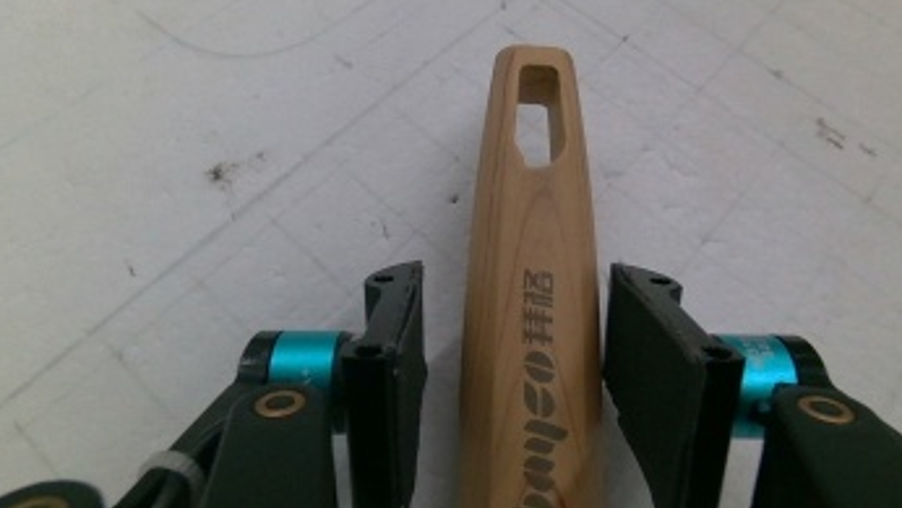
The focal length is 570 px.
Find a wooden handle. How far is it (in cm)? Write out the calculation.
Position in the image: (533, 485)
Edges: (465, 321), (598, 321)
Size in pixels = 598 - 465 = 133 px
Physical size ≈ 2.1 cm
Depth = focal length * physical size / size in pixels = 570 * 2.1 / 133 = 9.0 cm
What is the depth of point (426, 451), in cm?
10.6
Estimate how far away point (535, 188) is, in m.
0.092
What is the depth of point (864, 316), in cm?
12.2
